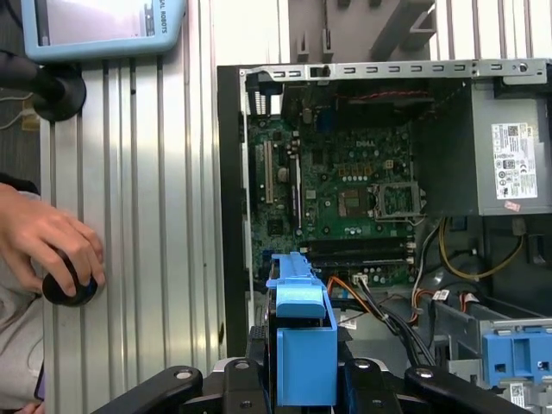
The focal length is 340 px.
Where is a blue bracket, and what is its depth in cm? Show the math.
Position in the image: (305, 349)
Endpoints: (277, 332), (337, 326)
Size in pixels = sqrt((337 - 277)^2 + (332 - 326)^2) = 60 px
Real size: about 2.1 cm
Distance = focal length * real size / size in pixels = 340 * 2.1 / 60 = 11.9 cm
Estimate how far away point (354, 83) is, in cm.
33.9
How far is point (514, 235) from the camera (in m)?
0.424
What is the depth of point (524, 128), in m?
0.347
